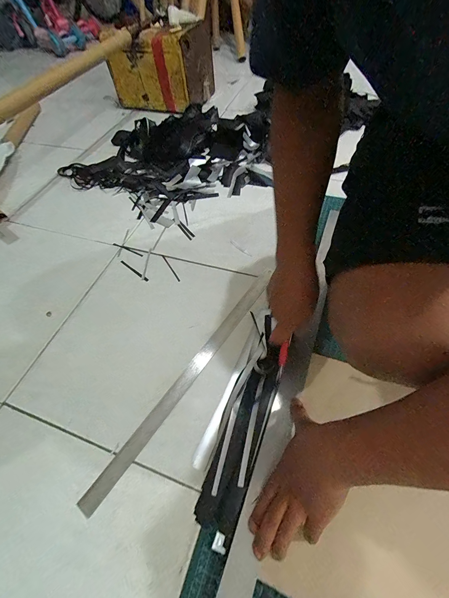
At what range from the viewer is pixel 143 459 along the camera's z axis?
0.41 metres

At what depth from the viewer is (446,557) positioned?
0.30 metres

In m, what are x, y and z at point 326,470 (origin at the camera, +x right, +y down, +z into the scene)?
(0.107, 0.180, 0.277)

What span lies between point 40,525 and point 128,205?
0.70m

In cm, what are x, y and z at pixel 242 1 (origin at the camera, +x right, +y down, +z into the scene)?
(9.6, -158.7, 140.9)

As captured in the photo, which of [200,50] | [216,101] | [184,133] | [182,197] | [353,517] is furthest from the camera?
[216,101]

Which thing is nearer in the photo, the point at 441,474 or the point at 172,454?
the point at 441,474

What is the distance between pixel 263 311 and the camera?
0.53m

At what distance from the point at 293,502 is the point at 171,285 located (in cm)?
44.0

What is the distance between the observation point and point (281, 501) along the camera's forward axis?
1.023ft

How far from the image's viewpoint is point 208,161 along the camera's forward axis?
0.85m

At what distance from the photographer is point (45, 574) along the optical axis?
0.34 meters

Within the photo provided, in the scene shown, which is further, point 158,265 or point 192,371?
point 158,265

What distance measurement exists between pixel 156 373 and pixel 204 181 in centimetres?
58.3

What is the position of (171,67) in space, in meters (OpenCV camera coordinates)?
(-0.192, -0.840, 0.961)

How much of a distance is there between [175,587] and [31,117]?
142.1cm

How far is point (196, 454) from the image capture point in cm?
40.1

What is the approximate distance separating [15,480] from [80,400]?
0.14 metres

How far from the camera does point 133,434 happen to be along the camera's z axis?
0.42 m

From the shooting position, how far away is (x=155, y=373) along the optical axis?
48.0 cm

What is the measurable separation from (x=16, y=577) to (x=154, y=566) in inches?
7.00

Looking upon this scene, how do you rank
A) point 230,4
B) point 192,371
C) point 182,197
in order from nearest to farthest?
point 192,371, point 182,197, point 230,4

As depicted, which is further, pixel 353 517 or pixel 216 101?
pixel 216 101
